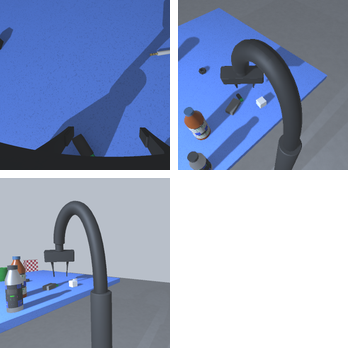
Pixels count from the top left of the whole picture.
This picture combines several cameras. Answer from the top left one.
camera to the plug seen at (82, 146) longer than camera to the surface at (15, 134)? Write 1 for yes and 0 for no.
0

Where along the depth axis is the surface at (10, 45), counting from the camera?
around 25.7 cm

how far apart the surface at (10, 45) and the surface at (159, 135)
around 30.6 cm

